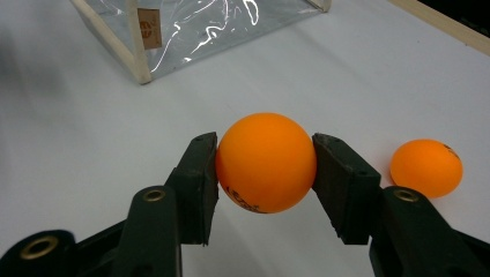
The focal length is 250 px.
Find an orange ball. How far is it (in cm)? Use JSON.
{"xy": [266, 157], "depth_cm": 7.3}
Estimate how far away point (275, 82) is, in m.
0.24
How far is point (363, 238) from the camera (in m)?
0.07
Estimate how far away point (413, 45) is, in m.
0.29
